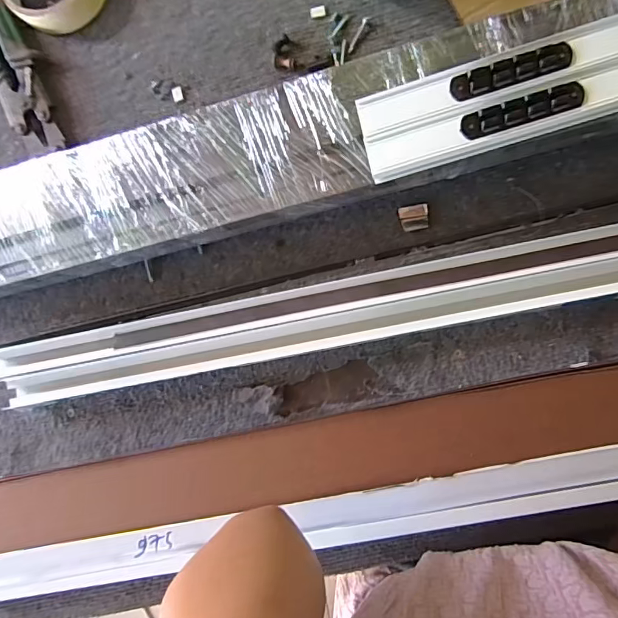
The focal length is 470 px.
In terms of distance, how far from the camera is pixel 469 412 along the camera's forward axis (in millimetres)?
343

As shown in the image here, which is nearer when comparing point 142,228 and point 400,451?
point 400,451

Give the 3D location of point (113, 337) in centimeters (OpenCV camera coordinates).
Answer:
(-16.4, 2.9, 44.1)

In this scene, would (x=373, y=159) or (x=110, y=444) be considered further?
(x=110, y=444)

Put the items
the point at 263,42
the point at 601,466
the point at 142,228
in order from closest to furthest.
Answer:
the point at 601,466, the point at 142,228, the point at 263,42

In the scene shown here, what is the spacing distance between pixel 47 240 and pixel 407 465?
0.35 meters

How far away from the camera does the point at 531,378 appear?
0.34m

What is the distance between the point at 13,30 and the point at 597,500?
0.66 meters

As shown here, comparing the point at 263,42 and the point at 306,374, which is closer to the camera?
the point at 306,374

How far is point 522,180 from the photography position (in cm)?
37.3

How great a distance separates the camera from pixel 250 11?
464 millimetres

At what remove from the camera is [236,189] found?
0.39 metres

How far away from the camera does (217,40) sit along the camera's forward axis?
47.1 centimetres

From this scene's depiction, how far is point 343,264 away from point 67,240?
22.9cm

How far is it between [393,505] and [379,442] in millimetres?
51

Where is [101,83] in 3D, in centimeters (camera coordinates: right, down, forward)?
(-18.2, -20.0, 49.7)

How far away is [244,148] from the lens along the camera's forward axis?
39.1 cm

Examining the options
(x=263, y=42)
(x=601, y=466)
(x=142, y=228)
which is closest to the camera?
(x=601, y=466)

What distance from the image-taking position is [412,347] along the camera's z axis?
0.38m

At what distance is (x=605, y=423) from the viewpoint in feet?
1.06

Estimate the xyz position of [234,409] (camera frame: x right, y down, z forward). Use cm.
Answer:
(-6.1, 9.1, 41.9)

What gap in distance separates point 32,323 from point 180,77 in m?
0.27

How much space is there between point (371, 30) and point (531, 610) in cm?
46.2
